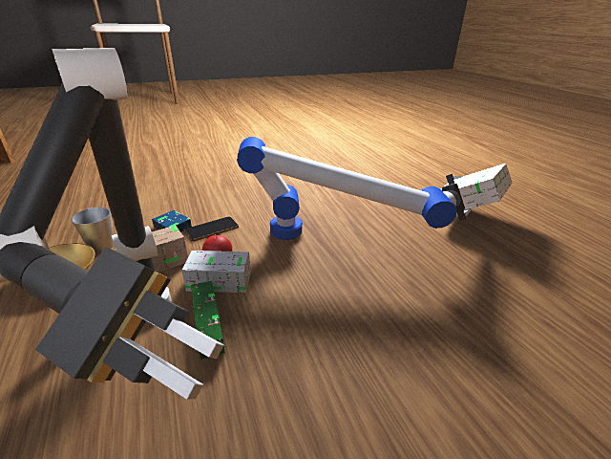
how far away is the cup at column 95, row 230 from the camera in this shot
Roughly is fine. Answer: about 35 in
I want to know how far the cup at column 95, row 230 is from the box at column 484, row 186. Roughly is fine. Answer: about 40 in
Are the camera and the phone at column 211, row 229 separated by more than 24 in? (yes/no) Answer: yes
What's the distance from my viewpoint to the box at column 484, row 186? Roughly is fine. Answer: about 38 in
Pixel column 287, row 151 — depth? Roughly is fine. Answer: about 64 in
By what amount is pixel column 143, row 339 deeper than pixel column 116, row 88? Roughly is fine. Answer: about 10 in
